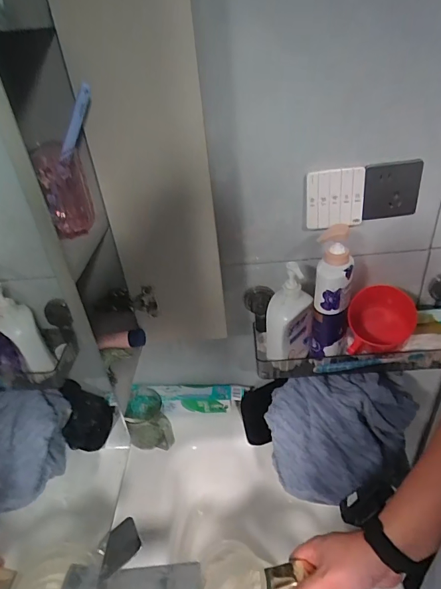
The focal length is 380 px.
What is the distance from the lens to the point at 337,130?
61.7 cm

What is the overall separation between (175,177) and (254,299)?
253mm

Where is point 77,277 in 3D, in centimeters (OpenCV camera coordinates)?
(-22.0, -2.6, 59.0)

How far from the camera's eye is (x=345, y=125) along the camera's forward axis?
61.2 cm

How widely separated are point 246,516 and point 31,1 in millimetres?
862

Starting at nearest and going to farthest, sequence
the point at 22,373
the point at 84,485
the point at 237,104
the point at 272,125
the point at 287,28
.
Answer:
the point at 287,28
the point at 237,104
the point at 272,125
the point at 22,373
the point at 84,485

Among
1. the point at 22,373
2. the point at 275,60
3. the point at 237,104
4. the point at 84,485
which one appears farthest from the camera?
the point at 84,485

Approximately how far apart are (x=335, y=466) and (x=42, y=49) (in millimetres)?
694

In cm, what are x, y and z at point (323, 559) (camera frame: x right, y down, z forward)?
(12.3, 31.4, 45.6)

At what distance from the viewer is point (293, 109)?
1.852 feet

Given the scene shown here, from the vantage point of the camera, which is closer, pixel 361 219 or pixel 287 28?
pixel 287 28

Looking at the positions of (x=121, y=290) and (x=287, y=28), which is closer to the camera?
(x=287, y=28)

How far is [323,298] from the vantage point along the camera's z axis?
0.586 m

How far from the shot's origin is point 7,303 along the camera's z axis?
642 millimetres

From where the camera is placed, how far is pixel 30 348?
668 millimetres

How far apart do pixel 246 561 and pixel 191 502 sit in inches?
7.82

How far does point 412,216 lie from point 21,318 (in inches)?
26.29

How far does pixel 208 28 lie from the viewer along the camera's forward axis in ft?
1.347

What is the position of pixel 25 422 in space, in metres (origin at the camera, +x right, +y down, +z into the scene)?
(-0.350, 0.230, 0.689)

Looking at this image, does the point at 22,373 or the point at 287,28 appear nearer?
the point at 287,28

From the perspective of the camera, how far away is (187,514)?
0.740 meters

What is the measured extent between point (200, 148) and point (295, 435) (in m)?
0.463

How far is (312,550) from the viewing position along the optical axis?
0.478 meters
